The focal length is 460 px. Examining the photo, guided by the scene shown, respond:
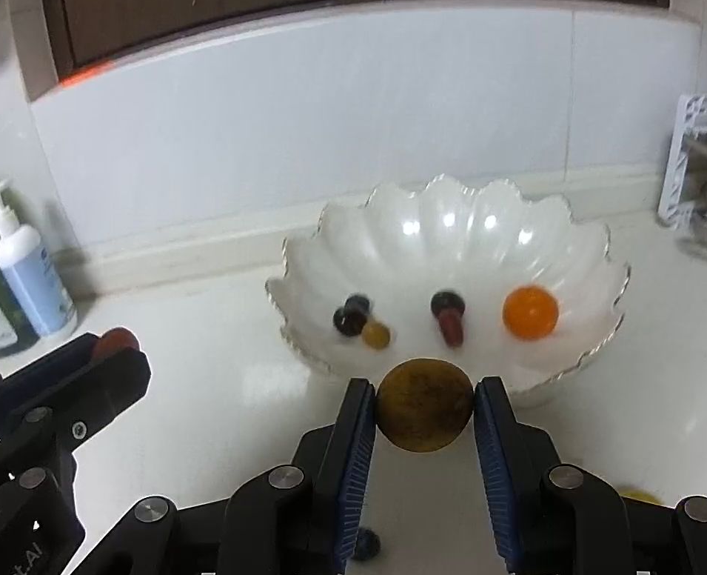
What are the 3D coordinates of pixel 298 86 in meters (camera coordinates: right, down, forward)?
(-0.057, -0.190, 0.408)

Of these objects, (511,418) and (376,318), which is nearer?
(511,418)

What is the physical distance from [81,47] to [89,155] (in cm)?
13.8

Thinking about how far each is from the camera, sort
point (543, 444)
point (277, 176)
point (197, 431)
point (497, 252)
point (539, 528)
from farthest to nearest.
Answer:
point (277, 176) > point (497, 252) > point (197, 431) > point (543, 444) > point (539, 528)

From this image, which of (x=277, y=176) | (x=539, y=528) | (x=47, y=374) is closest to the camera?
(x=539, y=528)

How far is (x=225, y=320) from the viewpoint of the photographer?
44.5 cm

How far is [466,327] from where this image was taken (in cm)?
37.4

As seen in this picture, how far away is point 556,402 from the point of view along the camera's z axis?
30.5cm

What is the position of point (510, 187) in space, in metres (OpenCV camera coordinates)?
(0.156, -0.100, 0.432)

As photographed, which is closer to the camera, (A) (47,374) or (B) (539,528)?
(B) (539,528)

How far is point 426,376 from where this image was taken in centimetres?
11.9

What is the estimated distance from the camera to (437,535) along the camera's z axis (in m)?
0.246

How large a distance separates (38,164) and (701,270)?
29.63 inches

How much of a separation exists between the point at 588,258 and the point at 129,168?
0.467 metres

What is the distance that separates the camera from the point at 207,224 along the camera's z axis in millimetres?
490

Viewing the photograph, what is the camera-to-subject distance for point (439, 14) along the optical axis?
0.368m

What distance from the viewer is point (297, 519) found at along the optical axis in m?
0.076

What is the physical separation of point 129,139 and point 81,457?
0.311 meters

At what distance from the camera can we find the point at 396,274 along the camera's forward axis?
44.5cm

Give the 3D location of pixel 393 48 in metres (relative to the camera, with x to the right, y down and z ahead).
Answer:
(0.032, -0.224, 0.389)

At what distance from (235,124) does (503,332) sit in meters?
0.320

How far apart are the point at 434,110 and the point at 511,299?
21.0cm

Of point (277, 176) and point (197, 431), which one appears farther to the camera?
point (277, 176)
